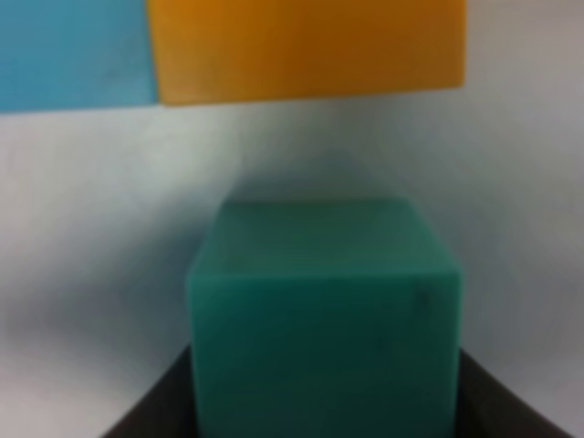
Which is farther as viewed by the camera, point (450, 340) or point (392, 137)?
point (392, 137)

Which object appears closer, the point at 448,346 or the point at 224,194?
the point at 448,346

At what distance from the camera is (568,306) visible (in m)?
0.123

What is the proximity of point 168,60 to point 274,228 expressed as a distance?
0.131 feet

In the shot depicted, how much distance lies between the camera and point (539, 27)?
0.108 m

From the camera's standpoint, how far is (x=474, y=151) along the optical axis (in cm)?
11.4

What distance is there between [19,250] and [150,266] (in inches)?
1.05

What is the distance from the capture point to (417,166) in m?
0.114

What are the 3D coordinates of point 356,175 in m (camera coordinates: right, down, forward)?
(0.013, -0.009, 0.115)

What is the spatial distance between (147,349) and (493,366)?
0.073 metres

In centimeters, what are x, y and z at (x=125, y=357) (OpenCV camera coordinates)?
(-3.2, 2.6, 10.5)

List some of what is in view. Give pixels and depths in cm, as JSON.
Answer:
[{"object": "green cube", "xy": [325, 320], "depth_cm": 8.9}, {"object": "orange cube", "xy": [305, 46], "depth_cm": 7.5}]

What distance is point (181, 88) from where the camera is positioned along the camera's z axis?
0.076 metres

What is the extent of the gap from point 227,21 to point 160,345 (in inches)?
3.01

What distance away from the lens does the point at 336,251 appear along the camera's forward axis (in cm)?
9.5

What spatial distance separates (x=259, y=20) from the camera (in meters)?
0.074

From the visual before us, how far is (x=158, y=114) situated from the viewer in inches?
4.36
